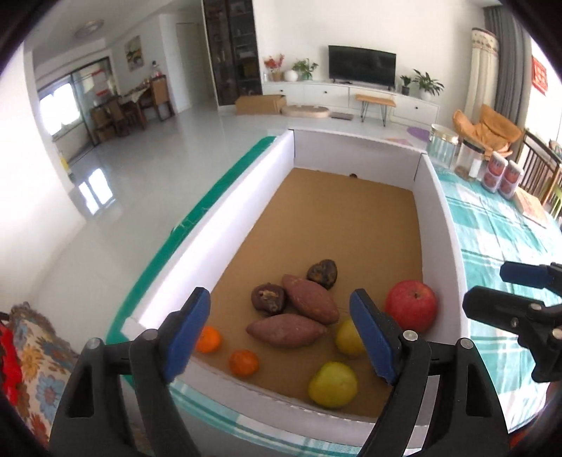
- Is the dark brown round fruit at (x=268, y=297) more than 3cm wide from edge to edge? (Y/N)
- Y
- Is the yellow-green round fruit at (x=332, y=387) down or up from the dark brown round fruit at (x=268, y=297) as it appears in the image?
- down
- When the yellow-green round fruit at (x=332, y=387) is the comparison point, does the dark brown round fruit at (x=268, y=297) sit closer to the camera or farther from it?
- farther
